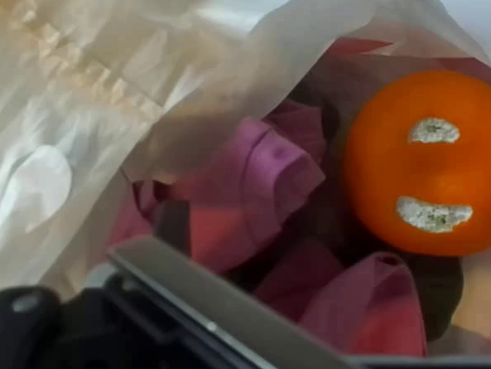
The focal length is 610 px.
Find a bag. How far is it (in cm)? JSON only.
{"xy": [38, 84], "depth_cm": 18.4}
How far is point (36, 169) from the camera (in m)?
0.172
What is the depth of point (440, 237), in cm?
22.9
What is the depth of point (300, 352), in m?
0.085
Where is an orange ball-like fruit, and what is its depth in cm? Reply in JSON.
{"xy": [441, 163], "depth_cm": 22.4}
